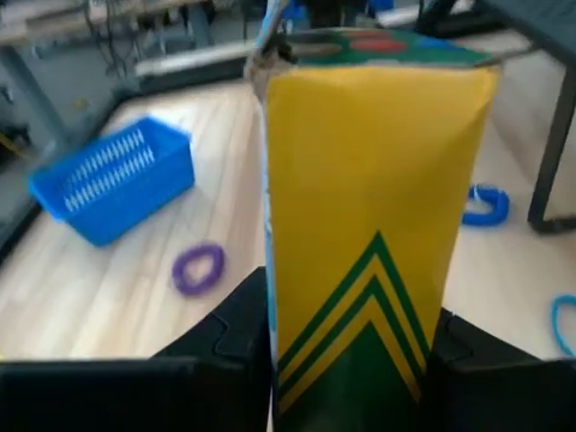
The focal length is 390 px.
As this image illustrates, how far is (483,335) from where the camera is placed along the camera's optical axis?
0.07 m

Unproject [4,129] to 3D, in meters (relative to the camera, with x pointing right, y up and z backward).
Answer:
(-1.932, 0.592, -2.608)

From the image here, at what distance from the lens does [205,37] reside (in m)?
2.06

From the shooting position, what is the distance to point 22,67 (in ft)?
7.62

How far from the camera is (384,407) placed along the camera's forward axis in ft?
0.22

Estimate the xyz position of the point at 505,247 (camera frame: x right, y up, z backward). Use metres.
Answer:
(0.164, -0.024, -0.292)

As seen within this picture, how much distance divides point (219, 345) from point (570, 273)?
11.38 inches

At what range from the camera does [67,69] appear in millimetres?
3775

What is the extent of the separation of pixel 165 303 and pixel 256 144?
0.23m

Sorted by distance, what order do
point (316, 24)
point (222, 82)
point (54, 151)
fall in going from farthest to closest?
point (54, 151) > point (222, 82) > point (316, 24)

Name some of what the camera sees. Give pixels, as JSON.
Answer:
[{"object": "blue basket", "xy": [115, 177]}]

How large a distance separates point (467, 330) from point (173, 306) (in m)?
0.28

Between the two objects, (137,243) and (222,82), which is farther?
(222,82)

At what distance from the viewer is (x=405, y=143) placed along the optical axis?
2.05 inches

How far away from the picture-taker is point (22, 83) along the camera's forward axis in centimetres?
234.5

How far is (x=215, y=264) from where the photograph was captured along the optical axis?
0.33m

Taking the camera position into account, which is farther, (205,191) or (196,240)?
(205,191)

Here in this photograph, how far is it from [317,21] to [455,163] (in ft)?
1.98
